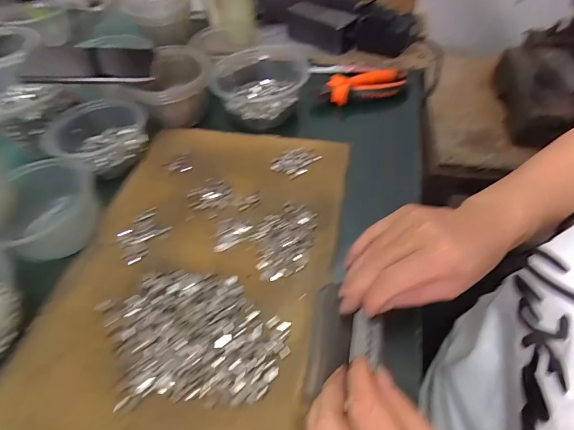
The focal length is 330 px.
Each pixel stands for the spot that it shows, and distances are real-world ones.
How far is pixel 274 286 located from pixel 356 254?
84mm

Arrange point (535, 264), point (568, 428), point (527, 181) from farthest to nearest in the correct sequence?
point (527, 181) → point (535, 264) → point (568, 428)

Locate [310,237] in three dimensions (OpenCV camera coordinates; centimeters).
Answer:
(2.5, 2.3, 34.4)

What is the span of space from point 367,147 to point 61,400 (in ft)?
1.601

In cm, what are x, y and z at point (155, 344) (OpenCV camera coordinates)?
(-11.1, 10.9, 27.9)

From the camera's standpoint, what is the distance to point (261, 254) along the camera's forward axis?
33.5cm

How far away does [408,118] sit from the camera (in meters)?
0.512

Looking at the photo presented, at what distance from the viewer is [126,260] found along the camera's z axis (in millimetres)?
339

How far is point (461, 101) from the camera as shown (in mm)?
521

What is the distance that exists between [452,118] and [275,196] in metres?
0.311

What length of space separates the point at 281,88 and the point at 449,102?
0.264 meters

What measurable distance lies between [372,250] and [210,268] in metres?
0.158

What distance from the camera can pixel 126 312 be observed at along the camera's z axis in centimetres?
30.2

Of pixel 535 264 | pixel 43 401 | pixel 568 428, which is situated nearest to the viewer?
pixel 568 428

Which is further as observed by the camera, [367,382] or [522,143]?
[522,143]

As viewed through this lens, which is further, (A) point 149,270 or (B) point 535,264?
(A) point 149,270

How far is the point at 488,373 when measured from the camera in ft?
0.890

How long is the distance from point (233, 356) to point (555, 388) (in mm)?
218

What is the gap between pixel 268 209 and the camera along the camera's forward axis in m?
0.372

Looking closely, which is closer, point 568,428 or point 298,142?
point 568,428

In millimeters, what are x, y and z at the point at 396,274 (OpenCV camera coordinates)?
(82, 45, 249)

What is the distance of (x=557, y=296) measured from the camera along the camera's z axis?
0.211 metres

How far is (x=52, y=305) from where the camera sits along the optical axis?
0.313m
